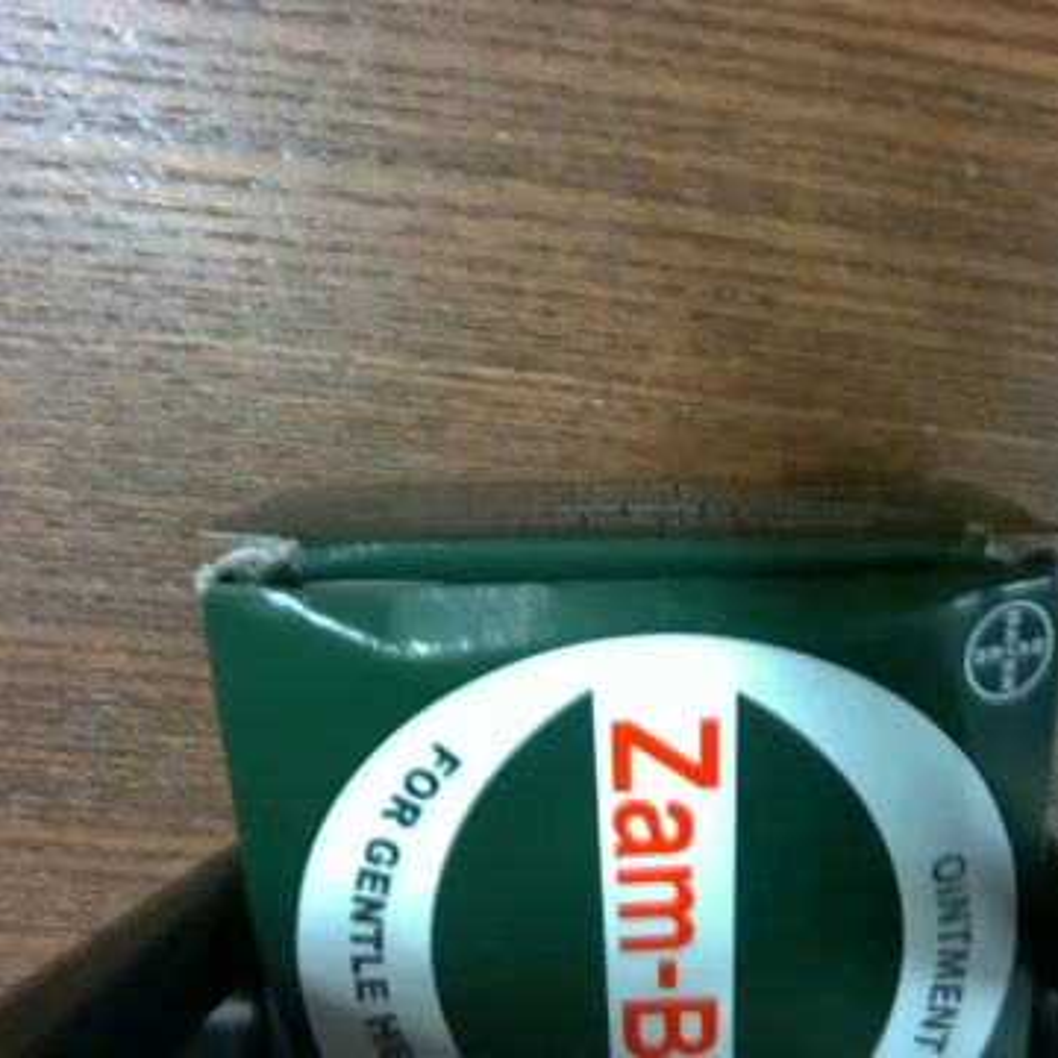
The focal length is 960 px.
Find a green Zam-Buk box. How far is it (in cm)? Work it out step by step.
Location: (639, 718)
Edges: (230, 771), (1047, 771)
Apparent size = 1047 - 230 = 817 px
Real size ≈ 6.2 cm
Distance = focal length · real size / apparent size = 960 · 6.2 / 817 = 7.3 cm
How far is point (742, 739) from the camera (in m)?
0.069
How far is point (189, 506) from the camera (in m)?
0.092
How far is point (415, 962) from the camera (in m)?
0.072
